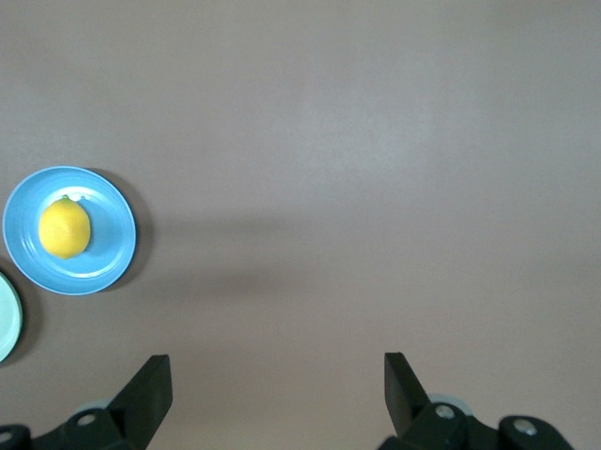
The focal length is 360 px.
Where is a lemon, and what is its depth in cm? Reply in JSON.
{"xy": [63, 228], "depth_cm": 51.6}
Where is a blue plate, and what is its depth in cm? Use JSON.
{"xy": [108, 259], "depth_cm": 57.4}
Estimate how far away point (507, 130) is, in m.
0.552
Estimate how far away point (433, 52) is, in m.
0.536
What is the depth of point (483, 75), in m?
0.541
